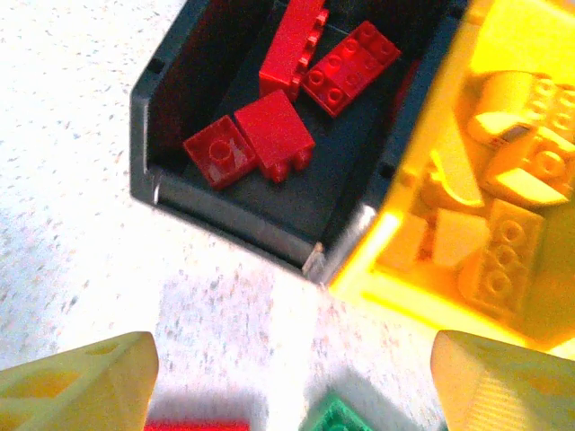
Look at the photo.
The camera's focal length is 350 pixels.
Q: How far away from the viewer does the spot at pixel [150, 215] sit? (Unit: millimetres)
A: 223 mm
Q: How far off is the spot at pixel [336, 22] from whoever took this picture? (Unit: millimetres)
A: 241 mm
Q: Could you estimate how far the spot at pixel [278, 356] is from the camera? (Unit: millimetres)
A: 216 mm
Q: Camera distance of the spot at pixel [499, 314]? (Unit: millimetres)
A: 201 mm
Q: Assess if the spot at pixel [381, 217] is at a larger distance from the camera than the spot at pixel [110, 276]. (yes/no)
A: no
